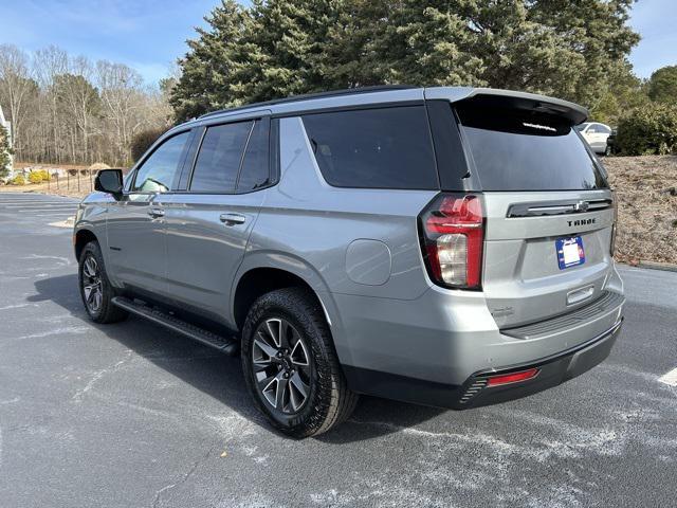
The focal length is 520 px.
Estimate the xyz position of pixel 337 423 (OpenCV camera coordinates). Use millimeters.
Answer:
(-3, 949, 2916)

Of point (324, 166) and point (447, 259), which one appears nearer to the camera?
point (447, 259)

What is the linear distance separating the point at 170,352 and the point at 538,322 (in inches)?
125

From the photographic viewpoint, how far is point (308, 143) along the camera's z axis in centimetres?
305

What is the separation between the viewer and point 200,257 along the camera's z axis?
3602 millimetres

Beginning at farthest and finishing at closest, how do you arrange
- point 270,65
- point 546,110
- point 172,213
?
point 270,65
point 172,213
point 546,110

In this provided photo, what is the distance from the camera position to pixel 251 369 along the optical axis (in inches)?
129

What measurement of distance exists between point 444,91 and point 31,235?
1265 cm

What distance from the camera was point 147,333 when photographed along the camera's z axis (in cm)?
504

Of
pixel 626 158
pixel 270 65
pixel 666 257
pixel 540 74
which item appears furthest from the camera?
pixel 270 65

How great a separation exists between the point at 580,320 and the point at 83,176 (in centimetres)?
5432

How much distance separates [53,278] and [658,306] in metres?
7.89

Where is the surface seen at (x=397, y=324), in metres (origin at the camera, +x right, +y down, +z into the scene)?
(0.27, 0.33, 2.44)

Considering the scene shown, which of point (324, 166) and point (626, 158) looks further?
point (626, 158)

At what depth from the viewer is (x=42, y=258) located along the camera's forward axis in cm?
916

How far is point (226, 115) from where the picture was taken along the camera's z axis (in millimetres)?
3746

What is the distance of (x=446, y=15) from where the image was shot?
60.6ft

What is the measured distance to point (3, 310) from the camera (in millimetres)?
5820

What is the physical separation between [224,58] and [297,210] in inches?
1239

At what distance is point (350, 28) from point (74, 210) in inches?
611

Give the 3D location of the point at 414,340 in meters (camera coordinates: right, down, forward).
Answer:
(0.35, 0.40, 2.41)

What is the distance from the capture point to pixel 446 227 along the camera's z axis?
2.33 m

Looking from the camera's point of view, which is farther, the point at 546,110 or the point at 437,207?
the point at 546,110
